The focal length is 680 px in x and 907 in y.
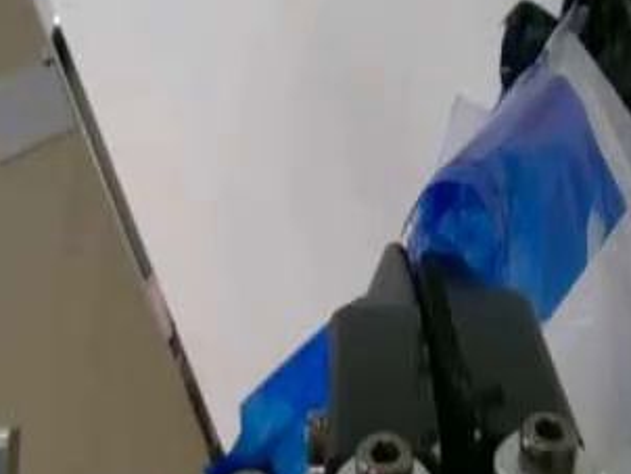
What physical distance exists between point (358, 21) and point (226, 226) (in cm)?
31.1

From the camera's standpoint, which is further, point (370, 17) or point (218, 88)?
point (218, 88)

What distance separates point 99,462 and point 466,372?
7.189ft

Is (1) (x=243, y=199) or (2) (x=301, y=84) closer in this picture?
(2) (x=301, y=84)

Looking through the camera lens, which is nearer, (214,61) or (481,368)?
(481,368)

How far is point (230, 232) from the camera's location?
30.88 inches

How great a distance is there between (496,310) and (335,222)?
513 mm

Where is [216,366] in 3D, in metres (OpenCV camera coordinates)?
(-0.135, 0.131, 0.919)

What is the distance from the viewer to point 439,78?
0.487 m

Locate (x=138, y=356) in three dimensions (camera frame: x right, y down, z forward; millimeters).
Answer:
(-579, 292, 2237)

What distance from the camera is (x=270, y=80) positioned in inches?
25.36

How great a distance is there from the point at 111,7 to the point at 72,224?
1477mm

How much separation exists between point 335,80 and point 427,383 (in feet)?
1.595

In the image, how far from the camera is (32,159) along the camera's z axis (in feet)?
7.259

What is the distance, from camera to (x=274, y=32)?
61.8 cm

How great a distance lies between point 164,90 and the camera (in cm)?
81.8

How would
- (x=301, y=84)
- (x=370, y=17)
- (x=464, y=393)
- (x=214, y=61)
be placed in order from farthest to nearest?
1. (x=214, y=61)
2. (x=301, y=84)
3. (x=370, y=17)
4. (x=464, y=393)

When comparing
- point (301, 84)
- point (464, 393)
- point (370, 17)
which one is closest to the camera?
point (464, 393)

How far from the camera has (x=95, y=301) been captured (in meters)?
2.208

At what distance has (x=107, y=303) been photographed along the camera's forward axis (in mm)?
2225

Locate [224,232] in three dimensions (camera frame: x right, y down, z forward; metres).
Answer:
(-0.106, -0.003, 0.798)

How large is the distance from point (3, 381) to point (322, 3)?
1.809 meters

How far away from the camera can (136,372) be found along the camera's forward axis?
2.220 meters
